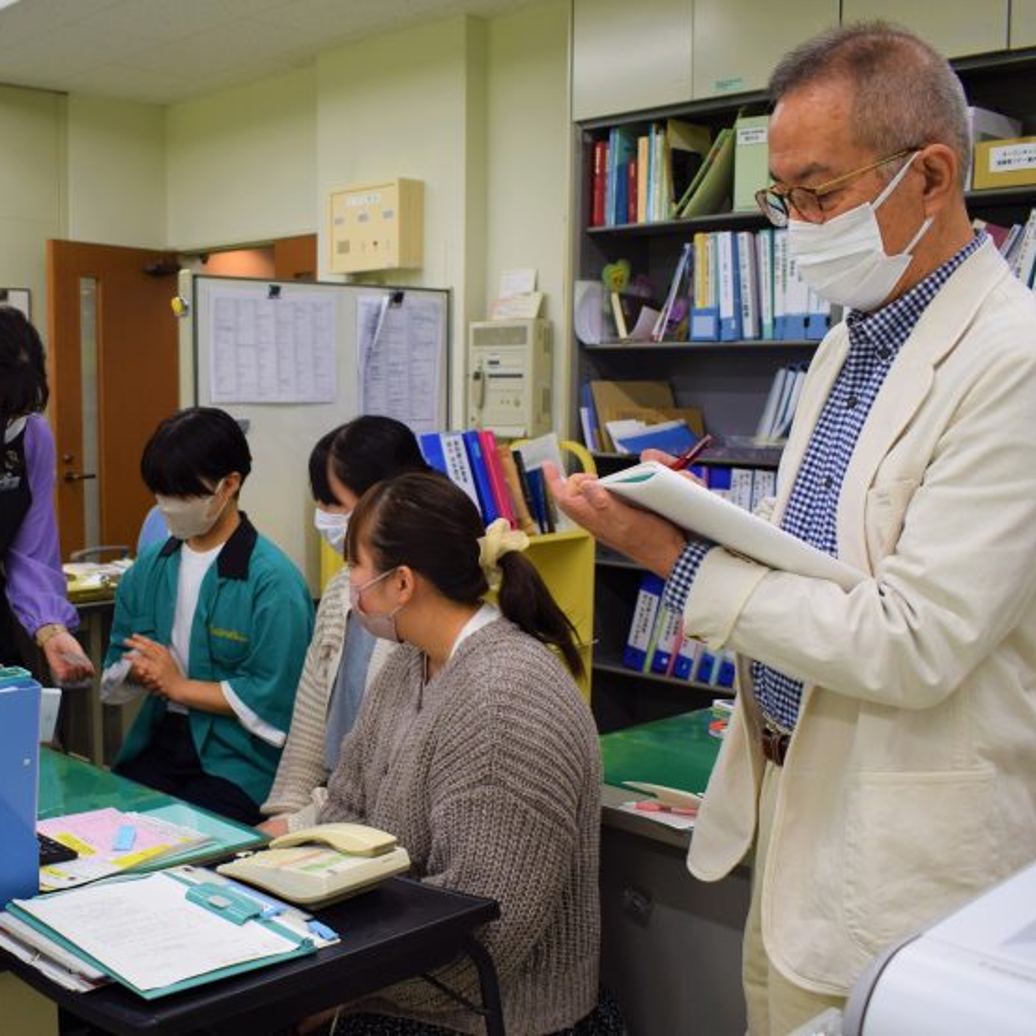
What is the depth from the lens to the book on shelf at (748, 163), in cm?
389.5
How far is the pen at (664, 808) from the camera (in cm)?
208.6
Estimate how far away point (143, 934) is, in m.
1.440
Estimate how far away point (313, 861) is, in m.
1.574
